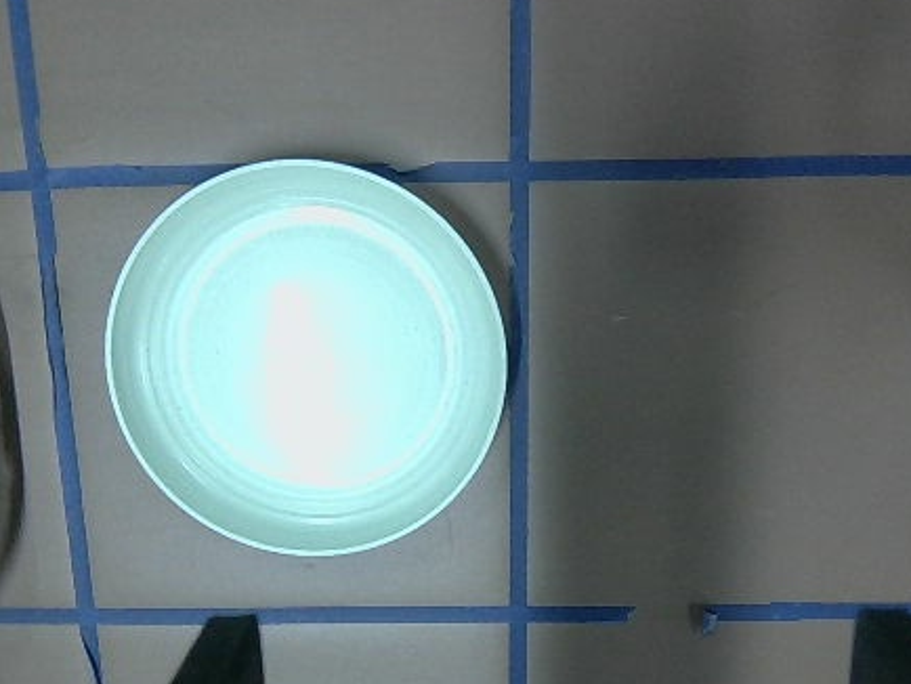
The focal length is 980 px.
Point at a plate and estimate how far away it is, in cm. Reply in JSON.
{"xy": [307, 340], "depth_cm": 49.3}
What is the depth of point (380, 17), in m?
0.461
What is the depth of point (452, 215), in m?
0.482
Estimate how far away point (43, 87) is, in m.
0.471
